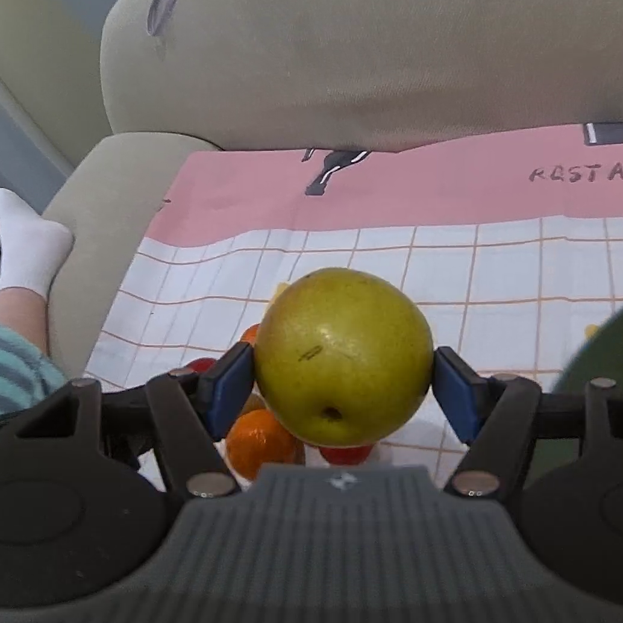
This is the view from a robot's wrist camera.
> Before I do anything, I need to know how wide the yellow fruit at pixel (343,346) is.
About 2.1 inches.
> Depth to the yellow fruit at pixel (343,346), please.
About 4.8 inches.
